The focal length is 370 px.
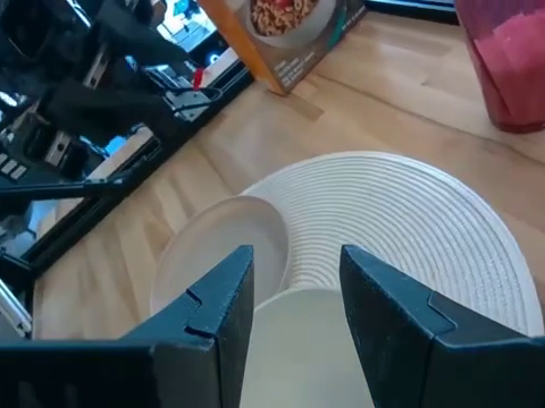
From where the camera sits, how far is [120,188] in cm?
63.0

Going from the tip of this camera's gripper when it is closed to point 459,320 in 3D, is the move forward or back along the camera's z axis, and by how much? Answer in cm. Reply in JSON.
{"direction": "back", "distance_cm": 4.4}

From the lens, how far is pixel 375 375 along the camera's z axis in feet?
0.273

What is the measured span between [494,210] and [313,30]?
0.373 meters

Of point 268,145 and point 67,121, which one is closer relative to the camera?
point 67,121

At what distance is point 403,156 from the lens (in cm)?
38.5

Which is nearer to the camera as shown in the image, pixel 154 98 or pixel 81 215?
pixel 154 98

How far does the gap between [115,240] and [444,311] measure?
0.591m

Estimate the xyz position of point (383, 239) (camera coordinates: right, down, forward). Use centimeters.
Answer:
(10.3, 3.3, 34.2)

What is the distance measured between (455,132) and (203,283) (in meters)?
0.368

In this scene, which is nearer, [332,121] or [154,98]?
[154,98]

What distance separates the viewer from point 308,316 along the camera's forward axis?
0.928 feet

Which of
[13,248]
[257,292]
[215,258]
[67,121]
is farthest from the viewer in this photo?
[13,248]

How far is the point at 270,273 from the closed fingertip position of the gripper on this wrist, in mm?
282

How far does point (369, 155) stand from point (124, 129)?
0.254 meters

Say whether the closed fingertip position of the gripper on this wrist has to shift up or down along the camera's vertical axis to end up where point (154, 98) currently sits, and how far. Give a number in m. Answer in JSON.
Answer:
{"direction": "up", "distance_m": 0.097}

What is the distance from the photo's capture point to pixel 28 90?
0.949 feet

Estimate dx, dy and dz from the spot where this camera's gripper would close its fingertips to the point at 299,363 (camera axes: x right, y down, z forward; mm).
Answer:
(11, 111, 189)

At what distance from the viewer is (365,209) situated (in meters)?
0.372

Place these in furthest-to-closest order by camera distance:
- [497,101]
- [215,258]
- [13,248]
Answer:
[13,248], [215,258], [497,101]

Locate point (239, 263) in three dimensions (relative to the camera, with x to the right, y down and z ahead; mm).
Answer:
(-8, 15, 92)

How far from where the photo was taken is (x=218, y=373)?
60 mm

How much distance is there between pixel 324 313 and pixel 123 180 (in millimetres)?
472

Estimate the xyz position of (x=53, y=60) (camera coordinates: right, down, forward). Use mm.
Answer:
(-165, -108, 276)

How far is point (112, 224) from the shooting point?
2.029ft

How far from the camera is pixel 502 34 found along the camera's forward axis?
0.859ft

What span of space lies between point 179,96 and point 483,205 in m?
0.533
